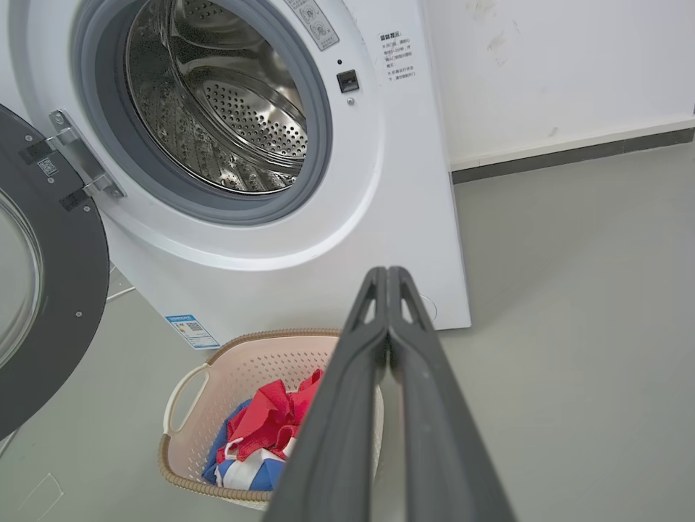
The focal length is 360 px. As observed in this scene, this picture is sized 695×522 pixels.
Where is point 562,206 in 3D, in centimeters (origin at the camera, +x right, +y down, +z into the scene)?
(55.0, -13.9, 86.6)

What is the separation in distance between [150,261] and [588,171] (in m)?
1.087

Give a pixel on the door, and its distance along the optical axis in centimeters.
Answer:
(1, 291), 47.3 centimeters

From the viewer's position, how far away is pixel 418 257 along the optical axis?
1.817 ft

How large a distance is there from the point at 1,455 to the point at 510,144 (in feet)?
4.835

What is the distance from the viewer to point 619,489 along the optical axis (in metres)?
0.421

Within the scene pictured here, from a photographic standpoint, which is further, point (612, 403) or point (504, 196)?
point (504, 196)

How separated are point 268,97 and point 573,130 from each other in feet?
2.645

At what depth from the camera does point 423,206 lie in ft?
1.613

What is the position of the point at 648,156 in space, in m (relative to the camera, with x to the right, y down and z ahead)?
(0.834, -0.290, 0.902)

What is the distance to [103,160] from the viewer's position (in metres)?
0.562

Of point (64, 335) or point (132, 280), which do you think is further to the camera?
point (132, 280)

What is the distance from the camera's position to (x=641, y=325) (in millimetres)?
570

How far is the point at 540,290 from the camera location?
70.0 centimetres

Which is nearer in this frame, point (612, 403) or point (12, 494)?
point (612, 403)

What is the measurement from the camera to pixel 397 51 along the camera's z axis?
371 millimetres

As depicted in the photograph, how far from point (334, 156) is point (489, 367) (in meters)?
0.442

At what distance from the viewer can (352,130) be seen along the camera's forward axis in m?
0.456
